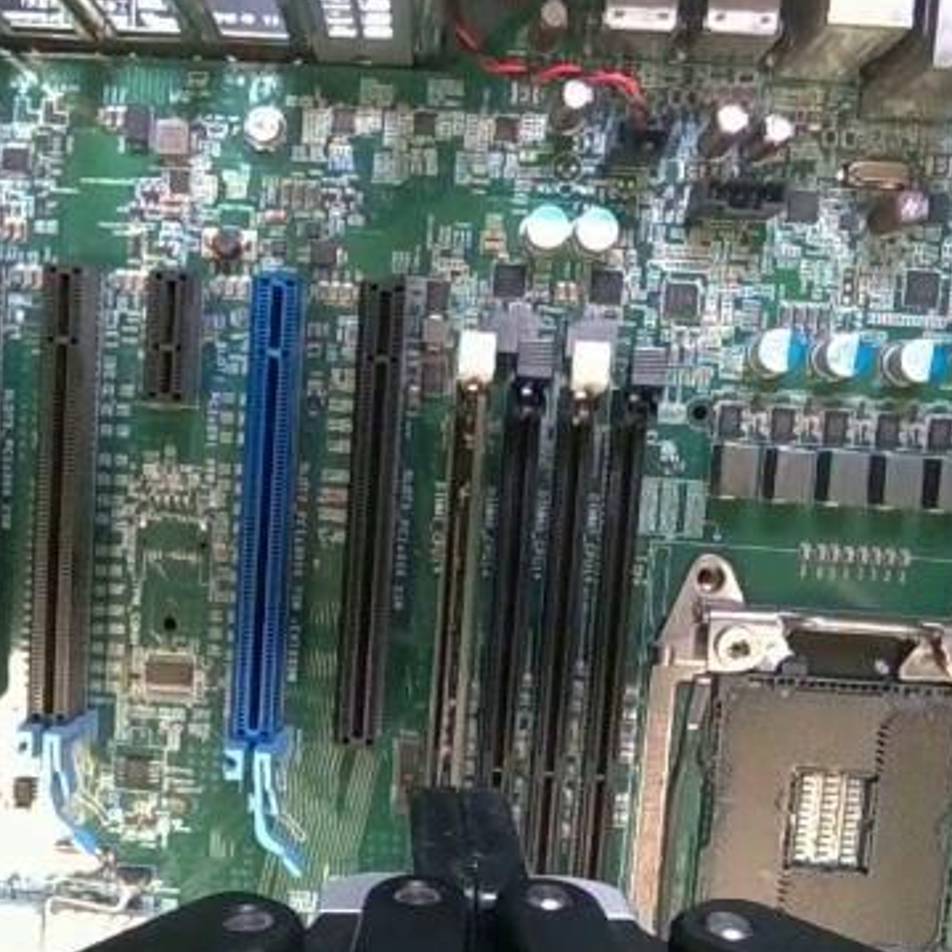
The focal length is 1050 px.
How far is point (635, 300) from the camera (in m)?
0.203
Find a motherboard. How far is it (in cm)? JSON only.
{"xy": [314, 425], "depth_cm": 20.7}
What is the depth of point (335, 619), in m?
0.210
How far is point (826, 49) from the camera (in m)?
0.182
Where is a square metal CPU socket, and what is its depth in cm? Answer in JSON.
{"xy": [833, 770], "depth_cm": 20.7}
